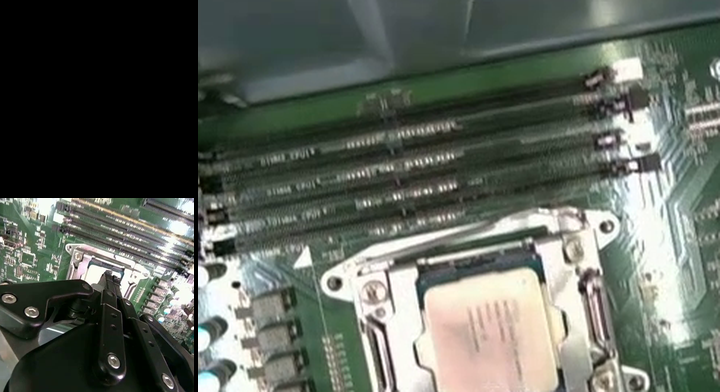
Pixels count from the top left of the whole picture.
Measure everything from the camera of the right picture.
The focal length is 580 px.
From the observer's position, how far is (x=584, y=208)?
199 mm

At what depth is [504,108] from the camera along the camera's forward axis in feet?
0.643

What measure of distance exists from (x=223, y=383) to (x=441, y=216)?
8.9 cm

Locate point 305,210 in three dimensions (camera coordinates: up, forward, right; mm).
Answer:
(-5, 194, -51)

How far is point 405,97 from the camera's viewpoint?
0.197 m

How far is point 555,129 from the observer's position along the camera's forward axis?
19.6 cm

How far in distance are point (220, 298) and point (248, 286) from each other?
0.010 m

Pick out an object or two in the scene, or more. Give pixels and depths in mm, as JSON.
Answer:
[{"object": "cpu cover", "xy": [397, 343], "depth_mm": 191}]

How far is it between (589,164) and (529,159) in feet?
0.068

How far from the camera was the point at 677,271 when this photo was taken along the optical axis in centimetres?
20.1

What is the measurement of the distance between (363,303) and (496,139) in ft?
0.228

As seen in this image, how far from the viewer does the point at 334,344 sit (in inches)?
7.70

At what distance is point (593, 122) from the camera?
19.6 cm

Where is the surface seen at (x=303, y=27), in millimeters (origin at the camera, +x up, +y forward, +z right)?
(40, 137, -36)

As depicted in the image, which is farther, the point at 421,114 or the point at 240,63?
the point at 421,114

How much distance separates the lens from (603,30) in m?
0.191

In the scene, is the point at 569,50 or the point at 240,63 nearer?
the point at 240,63
